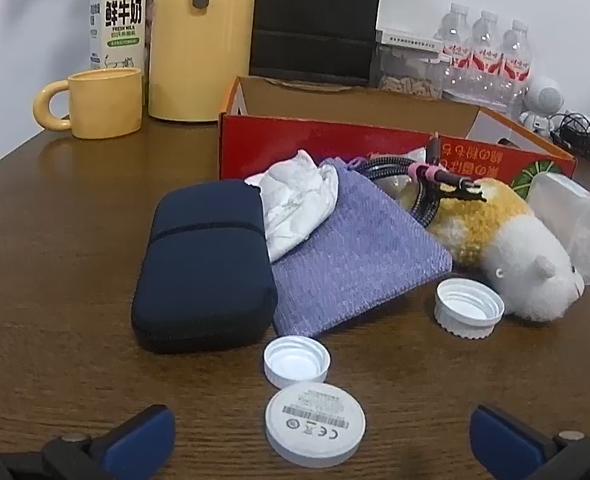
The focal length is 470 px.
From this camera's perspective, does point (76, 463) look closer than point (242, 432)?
Yes

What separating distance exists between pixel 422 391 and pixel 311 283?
3.26 inches

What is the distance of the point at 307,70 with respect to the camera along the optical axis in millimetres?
710

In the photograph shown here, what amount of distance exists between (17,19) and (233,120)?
2.375 feet

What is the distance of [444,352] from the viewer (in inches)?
9.16

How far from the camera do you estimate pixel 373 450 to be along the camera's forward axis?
174 mm

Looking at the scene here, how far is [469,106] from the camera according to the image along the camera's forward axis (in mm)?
581

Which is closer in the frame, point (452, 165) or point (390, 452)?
point (390, 452)

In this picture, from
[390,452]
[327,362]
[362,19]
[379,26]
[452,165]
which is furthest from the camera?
[379,26]

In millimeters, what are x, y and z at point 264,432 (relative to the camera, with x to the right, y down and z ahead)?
(-13, 78, 179)

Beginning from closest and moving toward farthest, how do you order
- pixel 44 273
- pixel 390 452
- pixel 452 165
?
pixel 390 452 < pixel 44 273 < pixel 452 165

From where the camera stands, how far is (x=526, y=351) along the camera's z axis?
0.778 ft

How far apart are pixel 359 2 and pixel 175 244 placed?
1.893 ft

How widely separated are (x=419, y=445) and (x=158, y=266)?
6.02 inches

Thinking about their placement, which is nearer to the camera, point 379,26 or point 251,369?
point 251,369

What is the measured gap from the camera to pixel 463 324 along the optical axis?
241 millimetres

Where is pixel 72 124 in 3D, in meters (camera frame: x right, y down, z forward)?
(-0.275, -0.148, 0.523)

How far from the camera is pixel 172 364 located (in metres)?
0.21

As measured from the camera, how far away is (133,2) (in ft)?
1.99

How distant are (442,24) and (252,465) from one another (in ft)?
2.73

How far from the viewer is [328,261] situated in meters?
0.27

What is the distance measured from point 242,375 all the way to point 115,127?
1.393 ft

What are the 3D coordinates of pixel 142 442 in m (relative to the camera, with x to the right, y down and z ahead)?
(-0.041, 0.052, 0.110)
